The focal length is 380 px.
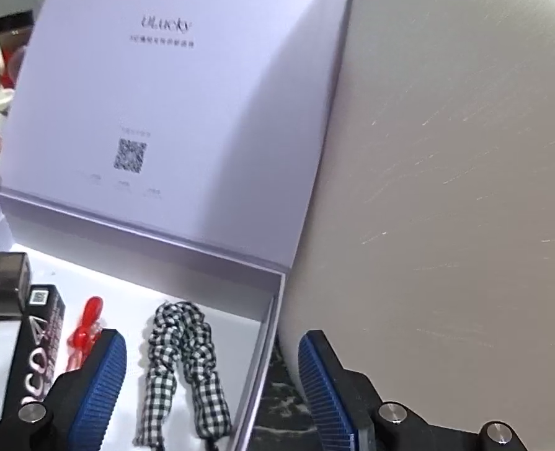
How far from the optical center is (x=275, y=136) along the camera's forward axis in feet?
0.713

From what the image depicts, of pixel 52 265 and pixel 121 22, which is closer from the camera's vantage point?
pixel 121 22

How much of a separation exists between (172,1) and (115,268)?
0.623 ft

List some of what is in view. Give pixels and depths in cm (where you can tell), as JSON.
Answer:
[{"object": "large white rounded board", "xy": [498, 185], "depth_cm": 11.1}, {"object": "hair tie", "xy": [199, 366]}]

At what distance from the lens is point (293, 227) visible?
22.2cm

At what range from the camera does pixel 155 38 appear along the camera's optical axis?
21.5cm

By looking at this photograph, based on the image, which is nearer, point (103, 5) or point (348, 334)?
point (348, 334)

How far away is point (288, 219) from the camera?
0.221m

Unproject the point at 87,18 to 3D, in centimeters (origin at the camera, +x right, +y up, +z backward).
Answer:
(-12.7, 14.8, -21.6)

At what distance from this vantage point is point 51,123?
0.221m

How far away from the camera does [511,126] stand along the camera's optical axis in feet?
0.327

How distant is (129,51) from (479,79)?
0.674ft

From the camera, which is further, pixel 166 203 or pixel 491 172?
pixel 166 203

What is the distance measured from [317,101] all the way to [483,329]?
0.150 m

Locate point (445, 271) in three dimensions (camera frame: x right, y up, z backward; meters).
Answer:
(0.067, -0.017, -0.141)

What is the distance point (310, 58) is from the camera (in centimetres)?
21.3

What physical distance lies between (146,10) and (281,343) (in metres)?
0.240

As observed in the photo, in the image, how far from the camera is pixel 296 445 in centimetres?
20.5
